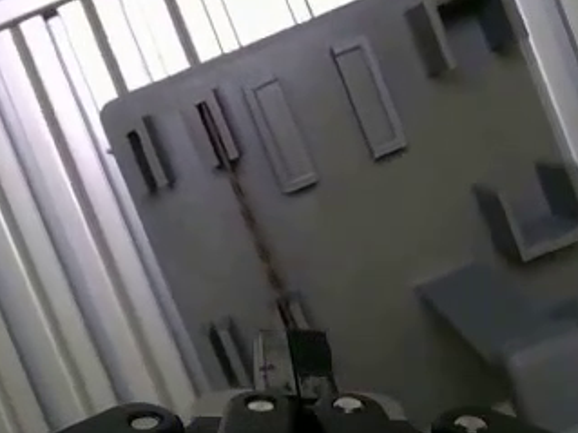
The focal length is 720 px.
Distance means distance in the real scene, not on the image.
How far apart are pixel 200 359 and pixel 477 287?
13.9 cm

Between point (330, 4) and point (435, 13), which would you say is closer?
point (435, 13)

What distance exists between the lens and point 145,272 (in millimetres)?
368

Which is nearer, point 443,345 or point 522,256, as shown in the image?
point 522,256

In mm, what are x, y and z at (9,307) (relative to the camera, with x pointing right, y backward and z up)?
(-146, -368, -47)

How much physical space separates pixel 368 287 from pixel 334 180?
0.186ft

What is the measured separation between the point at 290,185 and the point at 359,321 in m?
0.078

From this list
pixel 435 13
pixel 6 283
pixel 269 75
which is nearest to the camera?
pixel 435 13

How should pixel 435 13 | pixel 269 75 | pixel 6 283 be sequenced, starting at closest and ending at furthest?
1. pixel 435 13
2. pixel 269 75
3. pixel 6 283

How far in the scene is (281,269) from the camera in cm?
36.3

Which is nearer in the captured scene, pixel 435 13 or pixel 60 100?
pixel 435 13

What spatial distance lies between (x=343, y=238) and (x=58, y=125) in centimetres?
15.5

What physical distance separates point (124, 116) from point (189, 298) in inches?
3.81

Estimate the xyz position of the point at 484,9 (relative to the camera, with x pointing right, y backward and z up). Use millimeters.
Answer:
(92, -341, 98)

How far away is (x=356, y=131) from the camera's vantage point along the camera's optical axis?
0.355 metres

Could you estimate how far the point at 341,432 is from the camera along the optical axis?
0.113m

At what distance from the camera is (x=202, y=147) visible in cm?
35.1

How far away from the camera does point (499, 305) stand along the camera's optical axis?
292 millimetres

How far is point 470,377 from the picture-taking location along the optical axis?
0.378 metres

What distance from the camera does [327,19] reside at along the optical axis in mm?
348

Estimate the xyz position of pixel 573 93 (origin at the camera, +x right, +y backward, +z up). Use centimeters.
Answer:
(14.2, -36.6, 6.2)

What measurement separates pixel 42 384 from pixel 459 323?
0.713 feet

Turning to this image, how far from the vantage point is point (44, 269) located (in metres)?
0.366
